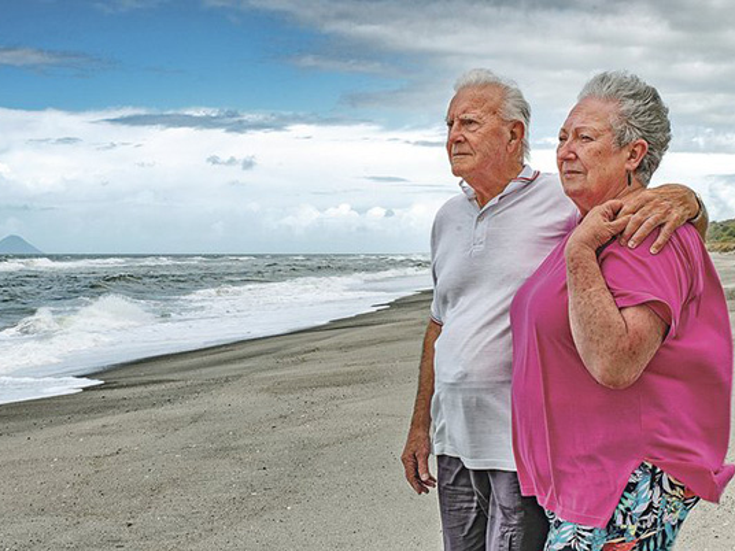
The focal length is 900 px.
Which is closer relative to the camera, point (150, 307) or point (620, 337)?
point (620, 337)

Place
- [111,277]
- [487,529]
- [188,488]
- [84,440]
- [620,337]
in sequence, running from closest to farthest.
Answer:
[620,337]
[487,529]
[188,488]
[84,440]
[111,277]

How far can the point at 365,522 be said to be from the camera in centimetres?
449

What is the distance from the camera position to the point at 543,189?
248cm

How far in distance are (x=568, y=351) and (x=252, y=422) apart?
5.38 metres

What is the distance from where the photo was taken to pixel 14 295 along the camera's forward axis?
2902 cm

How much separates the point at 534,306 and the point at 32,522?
3865 millimetres

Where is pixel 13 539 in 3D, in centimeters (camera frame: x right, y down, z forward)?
(-185, 138, 462)

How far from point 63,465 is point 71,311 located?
53.4 ft

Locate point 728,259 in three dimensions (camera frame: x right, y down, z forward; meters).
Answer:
(13.31, -0.58, 34.01)

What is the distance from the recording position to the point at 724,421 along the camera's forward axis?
72.0 inches

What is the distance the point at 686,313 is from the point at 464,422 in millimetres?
808

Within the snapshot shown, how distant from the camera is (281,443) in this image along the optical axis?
20.2ft

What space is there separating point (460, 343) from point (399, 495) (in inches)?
104

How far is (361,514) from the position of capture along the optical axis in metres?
4.61

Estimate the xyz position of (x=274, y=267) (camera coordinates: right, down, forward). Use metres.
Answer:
(-6.20, -0.50, 60.07)

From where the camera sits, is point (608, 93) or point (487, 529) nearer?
point (608, 93)

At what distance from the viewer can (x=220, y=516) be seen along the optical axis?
4731 mm

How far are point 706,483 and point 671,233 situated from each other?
1.62 ft

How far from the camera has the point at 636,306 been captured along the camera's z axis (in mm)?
1664

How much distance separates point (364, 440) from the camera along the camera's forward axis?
19.8 feet

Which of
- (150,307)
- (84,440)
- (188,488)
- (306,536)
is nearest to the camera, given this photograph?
(306,536)

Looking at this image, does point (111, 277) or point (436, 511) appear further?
point (111, 277)
